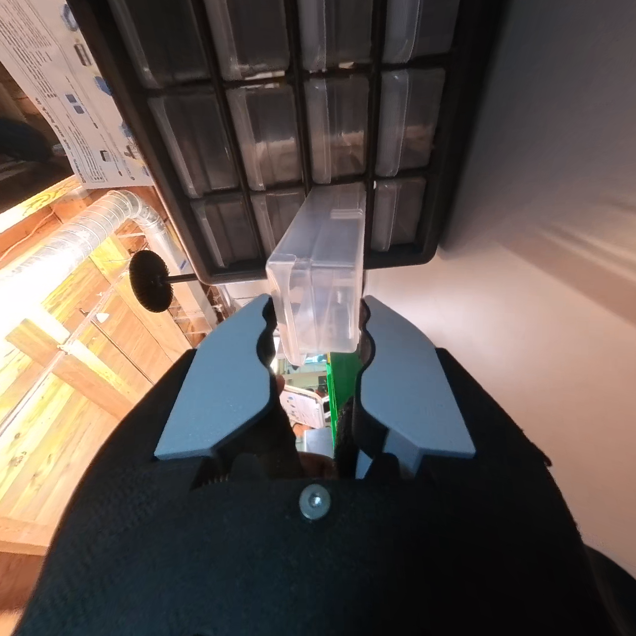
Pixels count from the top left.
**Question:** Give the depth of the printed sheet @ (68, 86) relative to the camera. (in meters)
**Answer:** Around 0.447 m

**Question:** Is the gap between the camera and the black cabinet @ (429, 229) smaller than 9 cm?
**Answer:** No

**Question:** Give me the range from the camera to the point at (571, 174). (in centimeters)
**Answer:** Around 11.1 cm

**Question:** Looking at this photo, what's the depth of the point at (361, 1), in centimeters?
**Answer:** Around 13.9 cm

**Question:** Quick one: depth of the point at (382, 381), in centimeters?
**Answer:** Around 7.9 cm

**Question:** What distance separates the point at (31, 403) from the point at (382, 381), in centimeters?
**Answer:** Around 347.7 cm

